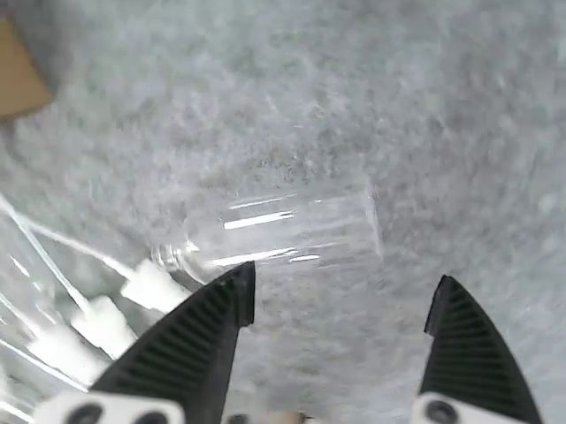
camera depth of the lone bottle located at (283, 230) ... 8.6 inches.
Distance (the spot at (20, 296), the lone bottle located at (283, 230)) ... 6.6 inches.
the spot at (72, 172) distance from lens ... 8.3 inches.
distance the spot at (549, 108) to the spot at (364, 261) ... 4.6 inches.
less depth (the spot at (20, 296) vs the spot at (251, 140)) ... The spot at (251, 140).
